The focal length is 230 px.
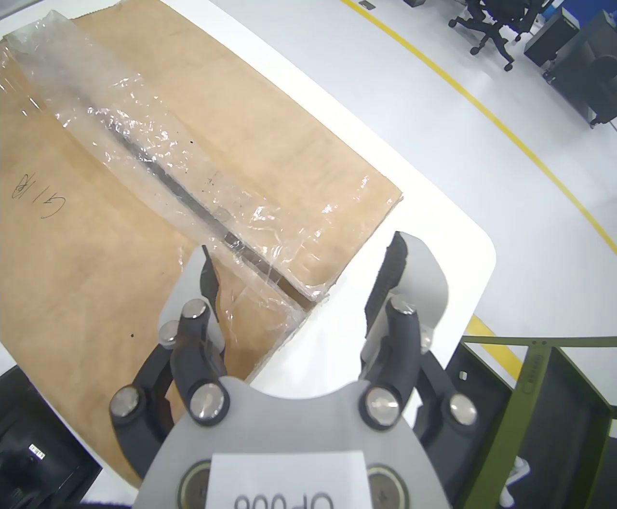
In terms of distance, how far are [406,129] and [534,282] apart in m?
1.145

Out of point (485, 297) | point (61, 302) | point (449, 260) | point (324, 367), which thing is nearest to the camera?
point (61, 302)

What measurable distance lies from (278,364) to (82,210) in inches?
9.54

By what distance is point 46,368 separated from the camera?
0.109 m

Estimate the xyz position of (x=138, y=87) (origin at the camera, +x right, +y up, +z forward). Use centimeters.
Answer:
(-12.1, 12.1, 16.7)

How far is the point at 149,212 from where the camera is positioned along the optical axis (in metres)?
0.141

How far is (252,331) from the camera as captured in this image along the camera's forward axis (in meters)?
0.130

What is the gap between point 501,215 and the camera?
1299 millimetres

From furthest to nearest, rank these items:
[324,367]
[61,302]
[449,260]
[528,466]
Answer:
[528,466] → [449,260] → [324,367] → [61,302]

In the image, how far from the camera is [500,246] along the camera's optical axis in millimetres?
1229

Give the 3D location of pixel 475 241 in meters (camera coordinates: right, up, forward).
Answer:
(0.309, 0.010, 0.389)

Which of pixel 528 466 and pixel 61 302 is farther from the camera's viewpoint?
pixel 528 466

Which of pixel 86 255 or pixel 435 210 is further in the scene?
pixel 435 210

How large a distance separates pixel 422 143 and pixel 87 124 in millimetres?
1569

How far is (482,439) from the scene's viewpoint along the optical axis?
77.1cm

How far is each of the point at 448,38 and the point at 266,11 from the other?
1538 mm

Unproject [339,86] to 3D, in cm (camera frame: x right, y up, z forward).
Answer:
(23.8, 95.3, 133.3)

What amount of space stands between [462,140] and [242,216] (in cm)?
180.1

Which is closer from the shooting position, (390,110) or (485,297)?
(485,297)

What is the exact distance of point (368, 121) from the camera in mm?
1294

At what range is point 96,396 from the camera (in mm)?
110

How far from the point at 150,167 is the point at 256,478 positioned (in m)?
0.170

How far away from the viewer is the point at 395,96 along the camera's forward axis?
4.620 feet
